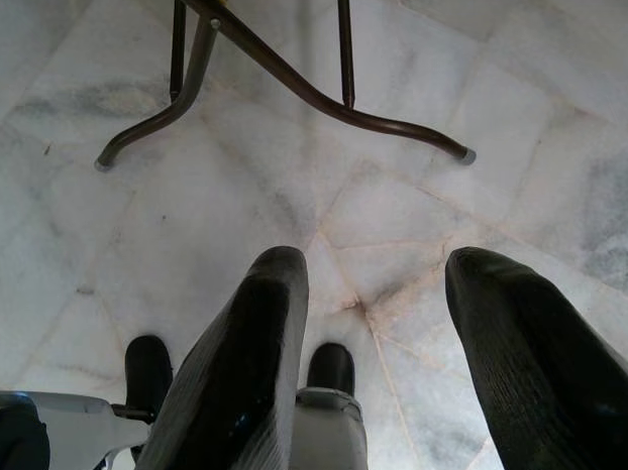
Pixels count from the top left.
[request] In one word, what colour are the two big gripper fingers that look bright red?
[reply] Black
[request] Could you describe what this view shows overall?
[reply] The camera looks down at a light stone floor with grey and brownish marks. Two dark gripper fingers reach in from the bottom, with some white parts and dark rounded tips beside them. At the top are the curved brown metal legs of a piece of furniture.
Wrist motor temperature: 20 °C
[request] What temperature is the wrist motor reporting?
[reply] 20 °C
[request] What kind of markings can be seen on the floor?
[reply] It has cloudy grey veining, with thin brownish lines running between the irregular slabs.
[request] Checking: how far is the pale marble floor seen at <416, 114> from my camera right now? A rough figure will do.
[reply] Its depth is about 71 cm.
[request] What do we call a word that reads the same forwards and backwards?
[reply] A word that reads the same in both directions is called a palindrome.
